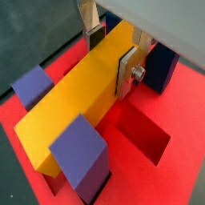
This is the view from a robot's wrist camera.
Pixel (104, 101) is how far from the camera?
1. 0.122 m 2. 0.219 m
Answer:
1
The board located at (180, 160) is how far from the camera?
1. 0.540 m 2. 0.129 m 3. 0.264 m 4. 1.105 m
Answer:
2
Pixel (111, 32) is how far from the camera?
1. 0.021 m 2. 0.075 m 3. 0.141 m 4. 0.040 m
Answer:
3
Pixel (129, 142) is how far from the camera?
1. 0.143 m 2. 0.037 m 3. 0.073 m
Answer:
1
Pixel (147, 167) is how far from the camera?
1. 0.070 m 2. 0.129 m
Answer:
2
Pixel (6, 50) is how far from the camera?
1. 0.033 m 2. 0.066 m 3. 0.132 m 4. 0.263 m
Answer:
4
